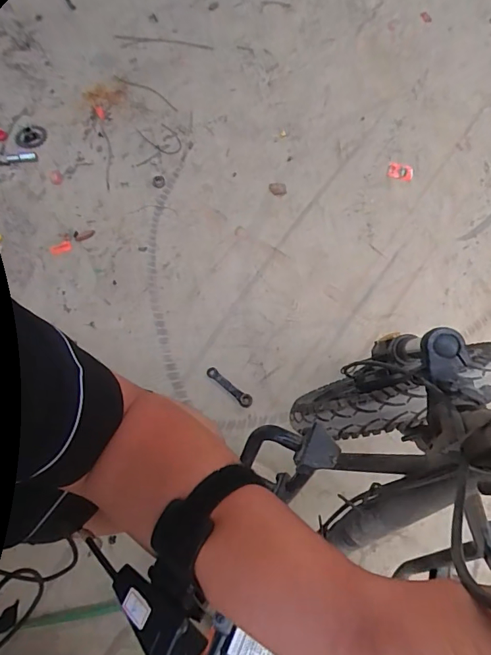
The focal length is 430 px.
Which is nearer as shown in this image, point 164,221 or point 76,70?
point 164,221

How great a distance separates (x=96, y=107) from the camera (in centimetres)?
117.2

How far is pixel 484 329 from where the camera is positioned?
103.3cm

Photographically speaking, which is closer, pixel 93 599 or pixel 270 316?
pixel 93 599

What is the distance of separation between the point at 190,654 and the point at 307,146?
1.190 m

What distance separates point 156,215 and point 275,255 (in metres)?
0.316

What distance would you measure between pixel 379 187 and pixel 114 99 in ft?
2.482

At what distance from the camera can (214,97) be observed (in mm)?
1207

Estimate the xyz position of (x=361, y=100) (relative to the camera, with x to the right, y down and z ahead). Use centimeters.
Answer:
(34.5, -67.6, 128.8)

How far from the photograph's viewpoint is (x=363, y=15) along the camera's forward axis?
1.391m

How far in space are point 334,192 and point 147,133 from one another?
0.522 meters

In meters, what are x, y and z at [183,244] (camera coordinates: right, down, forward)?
(-0.151, -0.203, 1.061)

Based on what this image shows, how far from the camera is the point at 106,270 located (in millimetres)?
1042

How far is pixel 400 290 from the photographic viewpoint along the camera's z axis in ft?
3.491

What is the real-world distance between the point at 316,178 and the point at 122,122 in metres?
0.544

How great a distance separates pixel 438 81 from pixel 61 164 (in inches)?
44.49

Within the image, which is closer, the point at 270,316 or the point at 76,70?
the point at 270,316

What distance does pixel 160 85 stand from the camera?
1.181 m

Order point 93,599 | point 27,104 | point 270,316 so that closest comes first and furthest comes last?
point 93,599 < point 270,316 < point 27,104

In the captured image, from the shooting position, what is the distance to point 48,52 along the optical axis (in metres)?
1.221

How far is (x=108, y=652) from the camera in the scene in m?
0.781

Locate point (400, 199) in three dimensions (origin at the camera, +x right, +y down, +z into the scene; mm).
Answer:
(412, -340, 1147)

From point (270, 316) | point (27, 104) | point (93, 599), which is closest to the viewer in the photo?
point (93, 599)
